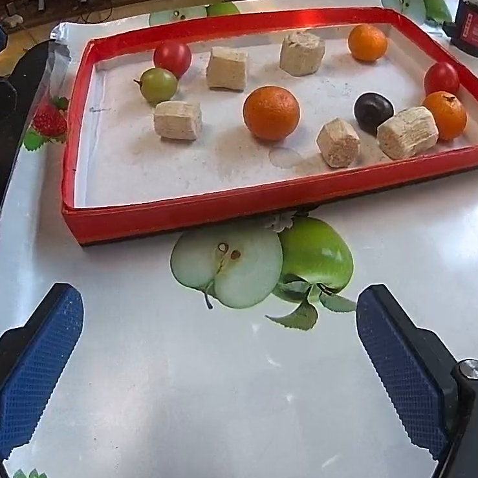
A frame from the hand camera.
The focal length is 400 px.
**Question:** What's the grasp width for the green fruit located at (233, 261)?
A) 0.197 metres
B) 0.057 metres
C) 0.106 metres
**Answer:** B

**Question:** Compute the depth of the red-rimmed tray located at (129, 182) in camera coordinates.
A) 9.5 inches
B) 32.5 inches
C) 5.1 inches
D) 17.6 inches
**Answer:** A

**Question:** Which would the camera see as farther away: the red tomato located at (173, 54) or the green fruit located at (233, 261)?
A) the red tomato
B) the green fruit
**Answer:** A

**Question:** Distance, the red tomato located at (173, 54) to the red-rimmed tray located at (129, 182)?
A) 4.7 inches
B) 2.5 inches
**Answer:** A

